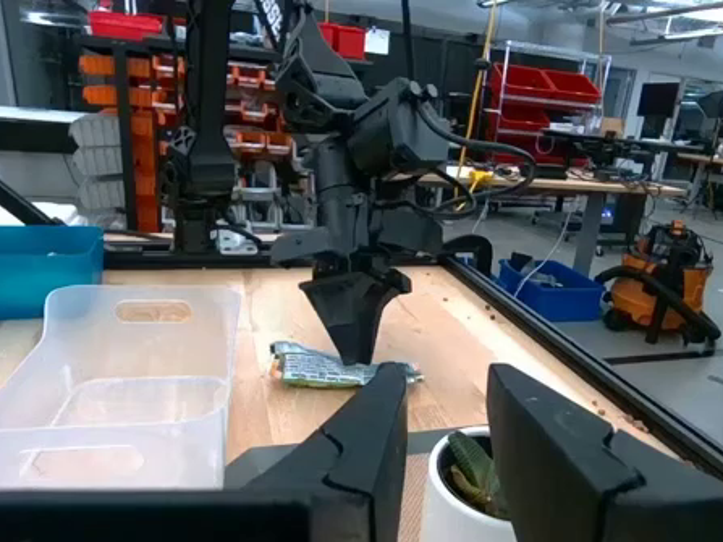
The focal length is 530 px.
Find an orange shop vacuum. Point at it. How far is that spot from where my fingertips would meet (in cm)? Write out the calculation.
Where the fingertips would meet: pixel (448, 383), depth ≈ 10.9 cm
Orange shop vacuum: pixel (662, 274), depth ≈ 263.4 cm
Ahead = object depth − fingertip depth = 263.4 − 10.9 = 252.5 cm
Right of the fingertips ≈ 132.5 cm
Down from the fingertips ≈ -12.1 cm
Distance = √(ahead² + right² + down²) = √(252.5² + 132.5² + (-12.1)²) = 285.4 cm
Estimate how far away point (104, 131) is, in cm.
250.3
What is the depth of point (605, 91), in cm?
503.3
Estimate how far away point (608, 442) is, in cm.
7.0
